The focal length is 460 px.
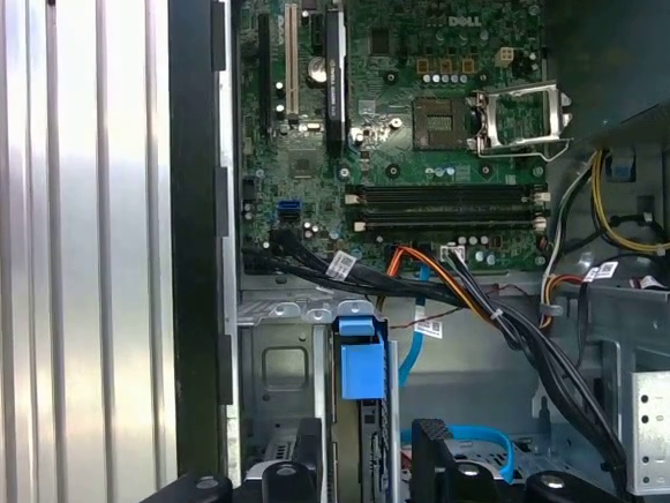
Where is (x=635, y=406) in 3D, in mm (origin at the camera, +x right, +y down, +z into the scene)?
(148, 76, 219)

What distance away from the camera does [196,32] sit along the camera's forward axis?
0.205 m

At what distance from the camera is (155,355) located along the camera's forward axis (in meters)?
0.373

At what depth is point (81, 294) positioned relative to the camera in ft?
1.220

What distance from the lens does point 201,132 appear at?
203 mm

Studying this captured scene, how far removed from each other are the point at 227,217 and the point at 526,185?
0.255 meters

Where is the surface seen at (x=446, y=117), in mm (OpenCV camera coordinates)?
(90, -108, 368)

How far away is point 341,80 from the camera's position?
29.6 cm

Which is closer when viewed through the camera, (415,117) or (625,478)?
(625,478)

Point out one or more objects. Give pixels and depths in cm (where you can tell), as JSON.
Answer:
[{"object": "motherboard", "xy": [400, 120], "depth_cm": 36.6}, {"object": "drive cage", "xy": [273, 373], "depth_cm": 37.2}, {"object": "disk", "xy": [359, 368], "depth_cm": 21.9}, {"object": "blue data cable", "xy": [413, 348]}]

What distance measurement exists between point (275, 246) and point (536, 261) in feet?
0.688

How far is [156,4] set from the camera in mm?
385

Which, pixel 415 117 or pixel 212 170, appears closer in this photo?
pixel 212 170

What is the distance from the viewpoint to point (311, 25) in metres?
0.359

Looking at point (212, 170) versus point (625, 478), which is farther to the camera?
point (625, 478)

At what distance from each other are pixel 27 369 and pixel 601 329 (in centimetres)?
43.5

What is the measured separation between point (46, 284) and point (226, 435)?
25.5 cm

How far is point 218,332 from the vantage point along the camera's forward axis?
0.668 feet
